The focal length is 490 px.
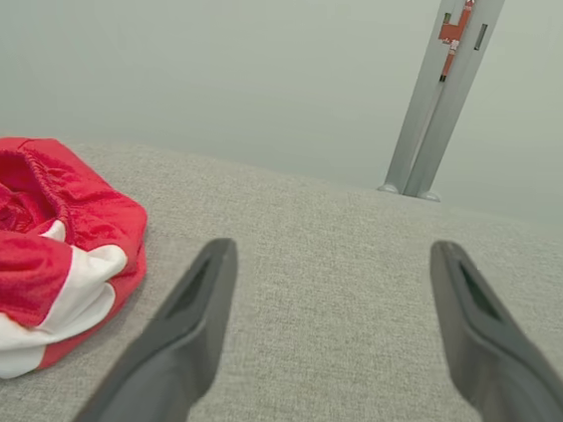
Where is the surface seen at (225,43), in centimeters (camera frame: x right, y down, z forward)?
(-7.4, -22.9, 67.9)

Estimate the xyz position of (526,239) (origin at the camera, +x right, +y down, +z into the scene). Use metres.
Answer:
(0.215, 0.025, 0.412)

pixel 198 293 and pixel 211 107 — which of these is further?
pixel 211 107

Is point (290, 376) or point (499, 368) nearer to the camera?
point (499, 368)

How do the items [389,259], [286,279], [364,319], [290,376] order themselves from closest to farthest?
[290,376]
[364,319]
[286,279]
[389,259]

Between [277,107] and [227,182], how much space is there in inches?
13.39

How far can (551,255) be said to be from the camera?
0.391 metres

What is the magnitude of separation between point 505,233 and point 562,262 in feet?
0.169

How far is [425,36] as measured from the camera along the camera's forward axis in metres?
0.657

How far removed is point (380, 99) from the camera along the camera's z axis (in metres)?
0.704

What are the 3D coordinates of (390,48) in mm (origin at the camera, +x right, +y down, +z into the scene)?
(150, -224, 668)

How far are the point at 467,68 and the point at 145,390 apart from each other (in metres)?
0.706

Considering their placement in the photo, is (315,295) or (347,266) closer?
(315,295)

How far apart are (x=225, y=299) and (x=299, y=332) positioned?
17.6 centimetres

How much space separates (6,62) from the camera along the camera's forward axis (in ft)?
2.335

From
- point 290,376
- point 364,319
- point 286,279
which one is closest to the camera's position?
point 290,376

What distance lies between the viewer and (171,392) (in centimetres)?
7.4

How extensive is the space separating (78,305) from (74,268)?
0.018m

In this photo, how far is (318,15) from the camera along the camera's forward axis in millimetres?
654

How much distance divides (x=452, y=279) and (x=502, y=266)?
0.990 feet

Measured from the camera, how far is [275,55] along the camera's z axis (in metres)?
0.682

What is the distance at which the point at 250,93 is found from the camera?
712mm

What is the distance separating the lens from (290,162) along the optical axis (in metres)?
0.760
